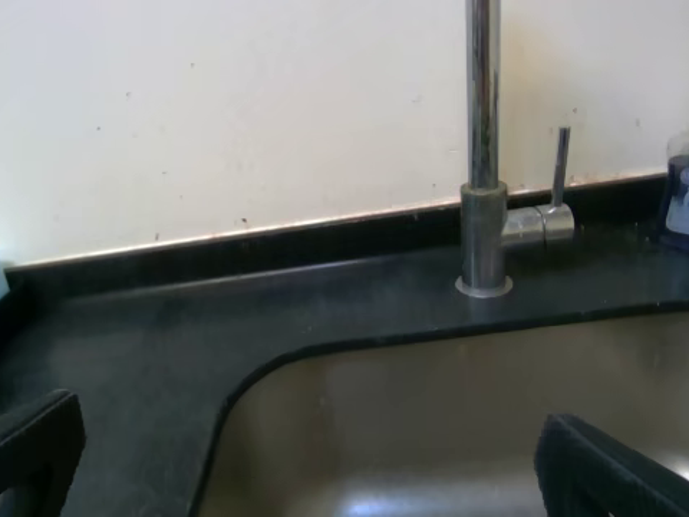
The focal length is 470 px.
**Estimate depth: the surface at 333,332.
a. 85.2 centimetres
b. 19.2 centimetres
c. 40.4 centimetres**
c.

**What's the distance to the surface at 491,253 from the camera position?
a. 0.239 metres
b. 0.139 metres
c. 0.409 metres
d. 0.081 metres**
c.

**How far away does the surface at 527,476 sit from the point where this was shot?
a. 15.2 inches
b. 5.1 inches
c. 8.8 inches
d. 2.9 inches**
a.

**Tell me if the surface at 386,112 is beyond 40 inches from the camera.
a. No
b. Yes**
a.

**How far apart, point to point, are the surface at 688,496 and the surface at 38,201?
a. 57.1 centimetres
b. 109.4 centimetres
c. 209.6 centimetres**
a.

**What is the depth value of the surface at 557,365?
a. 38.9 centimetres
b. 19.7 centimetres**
a.

